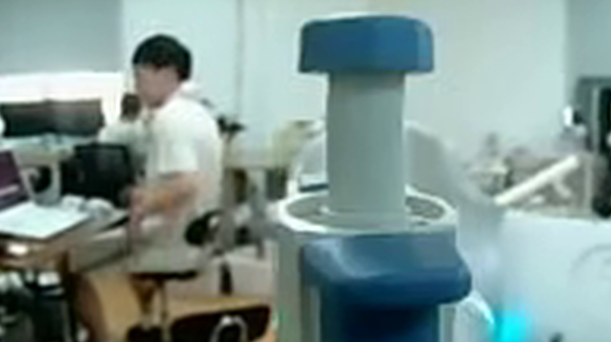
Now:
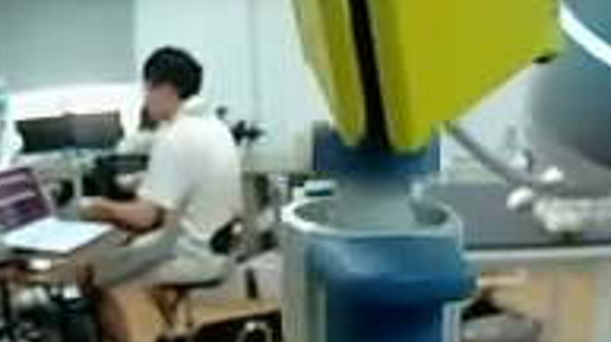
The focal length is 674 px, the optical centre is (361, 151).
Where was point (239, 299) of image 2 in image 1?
[213, 292]
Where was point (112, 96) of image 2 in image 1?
[94, 84]
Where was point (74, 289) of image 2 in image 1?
[50, 276]
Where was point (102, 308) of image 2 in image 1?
[79, 296]
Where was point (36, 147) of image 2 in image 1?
[17, 131]
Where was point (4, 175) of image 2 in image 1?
out of view
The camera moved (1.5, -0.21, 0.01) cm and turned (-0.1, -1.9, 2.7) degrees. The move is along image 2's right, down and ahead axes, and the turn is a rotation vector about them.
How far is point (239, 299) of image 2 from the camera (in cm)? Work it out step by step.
In image 1: (213, 292)
Lens distortion: small
Without the rotation = (213, 292) rotated by (0.1, 1.9, -2.7) degrees = (243, 296)
Disparity in x = 243 - 239 = 4 px, too small to triangulate
Depth ≈ 378.8 cm
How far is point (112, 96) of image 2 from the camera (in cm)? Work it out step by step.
In image 1: (94, 84)
Lens distortion: too large to triangulate
Depth ≈ 557.3 cm
